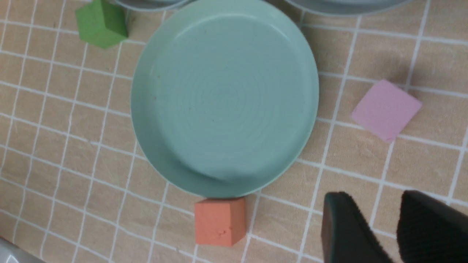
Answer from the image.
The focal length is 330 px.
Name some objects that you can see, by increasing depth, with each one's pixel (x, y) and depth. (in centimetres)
- pink block: [385, 109]; 23.7 cm
- orange block: [222, 222]; 27.9 cm
- light green plate: [224, 100]; 31.8 cm
- green block: [101, 23]; 33.6 cm

